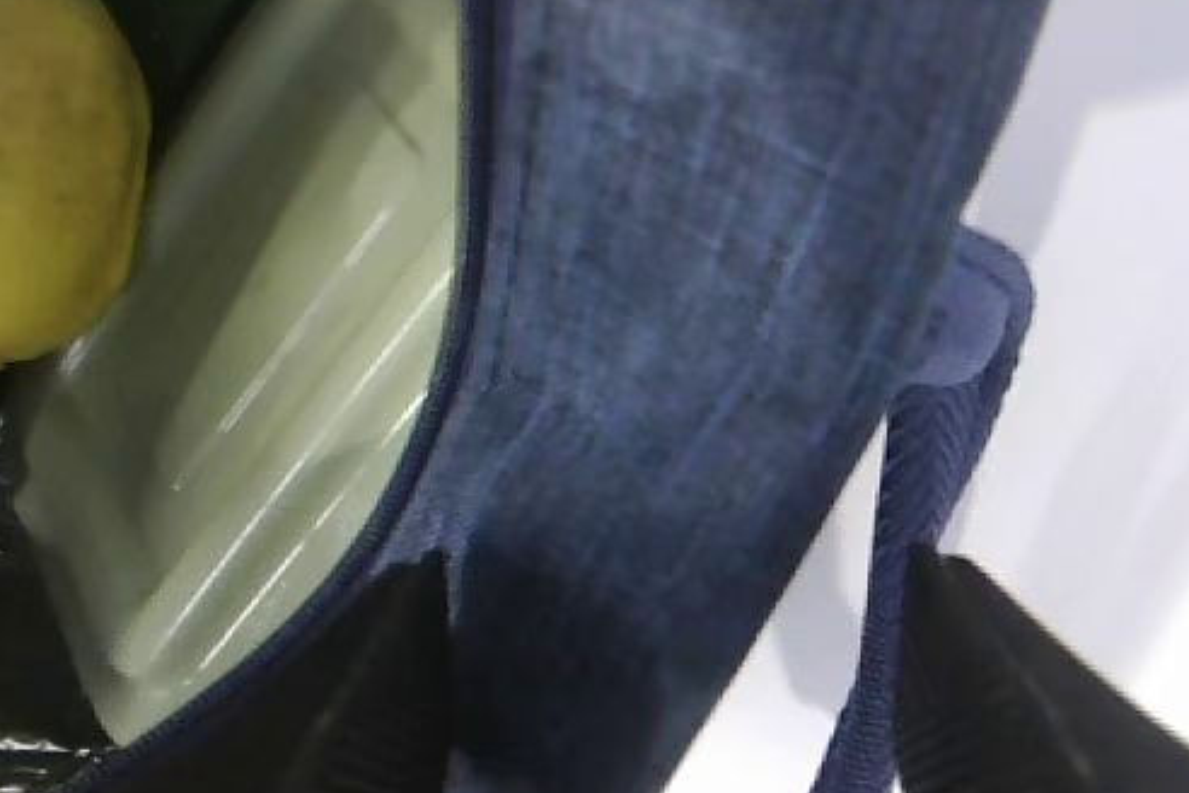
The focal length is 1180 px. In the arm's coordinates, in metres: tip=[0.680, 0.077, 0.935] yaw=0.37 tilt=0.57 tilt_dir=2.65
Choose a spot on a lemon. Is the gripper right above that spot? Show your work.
Lemon: at (25, 112)
Going straight down, the gripper lands at: (880, 519)
Gap right in the image ≈ -0.114 m
Gap up in the image ≈ 0.068 m
Image right, in the arm's axes = (cos(yaw), sin(yaw)) = (cos(0.37), sin(0.37)) = (0.932, 0.362)
Image up, in the arm's axes = (-sin(yaw), cos(yaw)) = (-0.362, 0.932)
Move = gap right × image right + gap up × image up = -0.114 × (0.932, 0.362) + 0.068 × (-0.362, 0.932) = (-0.131, 0.022) m
New position = tip + move = (0.680, 0.077) + (-0.131, 0.022) = (0.549, 0.099) m
Length of the move = √((-0.131)² + 0.022²) = 0.133 m
Lined up (within 0.02 m)? 0.133 ≥ 0.02, so no
